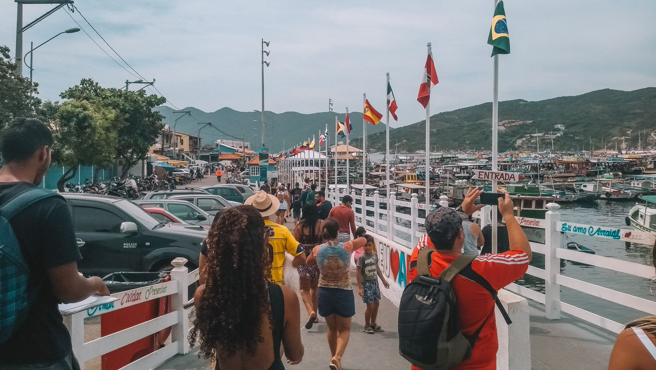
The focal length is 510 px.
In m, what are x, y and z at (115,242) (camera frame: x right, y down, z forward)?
(-3.34, 0.90, 7.95)

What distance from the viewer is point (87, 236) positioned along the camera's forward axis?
26.1ft

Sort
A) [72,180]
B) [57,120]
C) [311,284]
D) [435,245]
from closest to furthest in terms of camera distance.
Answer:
[435,245], [311,284], [57,120], [72,180]

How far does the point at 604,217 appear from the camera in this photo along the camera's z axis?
4309 centimetres

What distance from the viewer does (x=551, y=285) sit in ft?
23.0

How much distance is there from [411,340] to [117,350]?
3017mm

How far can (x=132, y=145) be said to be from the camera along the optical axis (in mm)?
30328

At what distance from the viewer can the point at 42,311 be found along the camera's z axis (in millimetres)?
2432

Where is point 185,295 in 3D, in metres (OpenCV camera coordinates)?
(-1.58, 1.22, 5.61)

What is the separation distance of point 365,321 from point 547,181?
63405 mm

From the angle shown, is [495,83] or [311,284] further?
[311,284]

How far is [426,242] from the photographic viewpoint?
3.57 m

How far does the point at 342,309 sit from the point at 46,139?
3655 millimetres

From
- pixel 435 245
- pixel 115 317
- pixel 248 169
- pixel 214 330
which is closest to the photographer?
pixel 214 330

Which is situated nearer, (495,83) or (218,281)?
(218,281)

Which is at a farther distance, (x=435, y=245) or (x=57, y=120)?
(x=57, y=120)

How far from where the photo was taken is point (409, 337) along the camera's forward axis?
9.39 feet

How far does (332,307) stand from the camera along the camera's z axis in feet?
18.2

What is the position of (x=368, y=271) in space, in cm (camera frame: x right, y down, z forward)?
(53, 113, 667)

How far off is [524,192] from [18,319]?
3440 cm

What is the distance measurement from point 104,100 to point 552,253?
26267 millimetres

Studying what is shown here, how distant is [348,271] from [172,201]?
29.9 ft

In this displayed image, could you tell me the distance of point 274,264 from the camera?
197 inches
